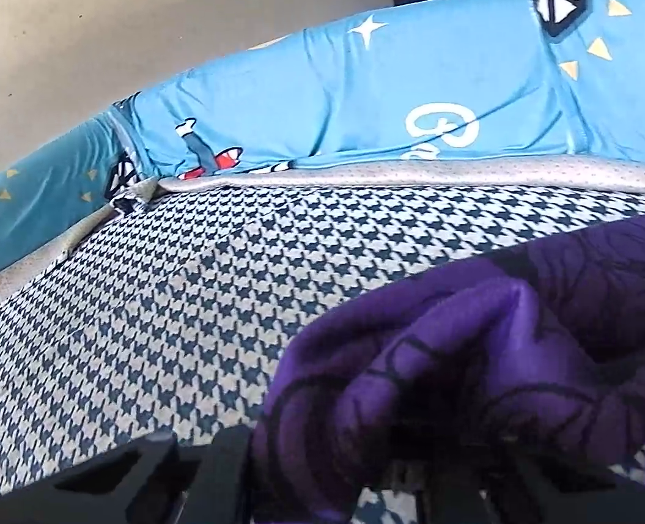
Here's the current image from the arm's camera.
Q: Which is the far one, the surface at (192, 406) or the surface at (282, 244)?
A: The surface at (282, 244) is the farther one.
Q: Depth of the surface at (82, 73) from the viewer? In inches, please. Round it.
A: Roughly 41 inches from the viewpoint.
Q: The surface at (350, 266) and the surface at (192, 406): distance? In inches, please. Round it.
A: Approximately 6 inches.
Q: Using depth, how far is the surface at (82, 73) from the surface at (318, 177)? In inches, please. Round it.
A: My estimate is 37 inches.
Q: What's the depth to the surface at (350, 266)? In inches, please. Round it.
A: 14 inches.
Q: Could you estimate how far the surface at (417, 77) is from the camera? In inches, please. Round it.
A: Maybe 17 inches.
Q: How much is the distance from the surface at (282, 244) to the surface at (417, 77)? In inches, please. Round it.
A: Close to 8 inches.
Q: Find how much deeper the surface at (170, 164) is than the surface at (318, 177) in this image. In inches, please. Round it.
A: Around 9 inches deeper.
